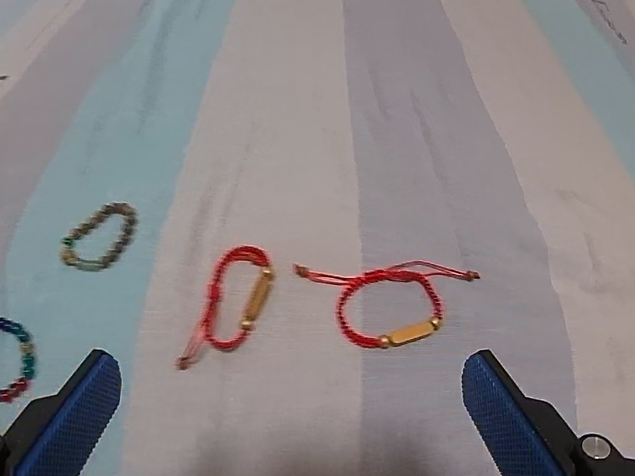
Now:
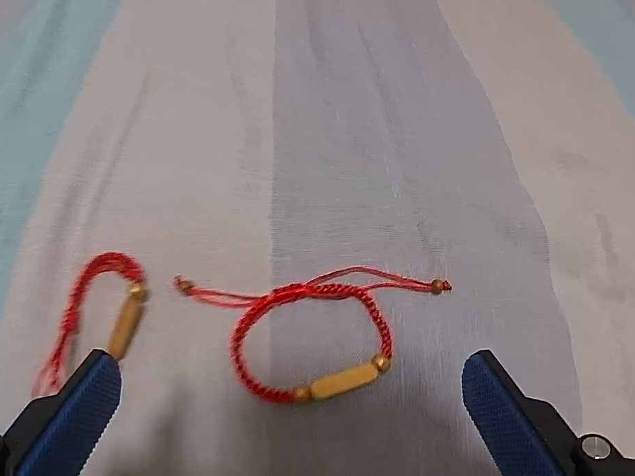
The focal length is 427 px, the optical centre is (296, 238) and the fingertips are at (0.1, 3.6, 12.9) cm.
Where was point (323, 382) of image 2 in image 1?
[398, 333]
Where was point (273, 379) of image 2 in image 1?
[365, 331]
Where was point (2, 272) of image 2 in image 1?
[145, 259]
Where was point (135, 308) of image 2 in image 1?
[266, 284]
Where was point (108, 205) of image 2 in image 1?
[236, 213]
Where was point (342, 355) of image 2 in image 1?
[410, 317]
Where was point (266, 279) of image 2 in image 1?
[358, 267]
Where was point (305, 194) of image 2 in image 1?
[381, 213]
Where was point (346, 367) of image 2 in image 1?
[413, 324]
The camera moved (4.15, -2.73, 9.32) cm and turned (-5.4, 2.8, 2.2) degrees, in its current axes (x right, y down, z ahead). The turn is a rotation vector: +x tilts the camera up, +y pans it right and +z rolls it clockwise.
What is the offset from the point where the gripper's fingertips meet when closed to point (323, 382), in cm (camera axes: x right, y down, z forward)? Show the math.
In image 1: (398, 333)
Lens distortion: small
With the camera's turn undone = (398, 333) rotated by (5.4, -2.8, -2.2) degrees = (377, 287)
Shift in y = 287 - 382 = -95 px
Pixels from centre = 287 - 238 = 49 px
Depth = (focal length * move down - pixels from centre * move ahead) / shift = (427 * (-2.73) - 49 * 9.32) / (-95) = (-1165.71 - 456.68) / (-95) = -1622.39 / (-95) = 17.1 cm
Right of the camera ≈ 1.1 cm
Down from the camera ≈ 6.0 cm
Offset = (right, down, depth) - fingertips = (1.1, 6.0, 17.1) - (0.1, 3.6, 12.9) = (1.0, 2.4, 4.2) cm
Between the fingers? no
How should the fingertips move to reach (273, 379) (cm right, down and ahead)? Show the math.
In image 1: (365, 331)
Lens distortion: small
With the camera's turn undone = (365, 331) rotated by (5.4, -2.8, -2.2) degrees = (346, 287)
Shift in y = 287 - 379 = -92 px
Pixels from centre = 287 - 238 = 49 px
Depth = (focal length * move down - pixels from centre * move ahead) / shift = (427 * (-2.73) - 49 * 9.32) / (-92) = (-1165.71 - 456.68) / (-92) = -1622.39 / (-92) = 17.6 cm
Right of the camera ≈ -1.0 cm
Down from the camera ≈ 6.1 cm
Offset = (right, down, depth) - fingertips = (-1.0, 6.1, 17.6) - (0.1, 3.6, 12.9) = (-1.1, 2.5, 4.7) cm
Between the fingers? no
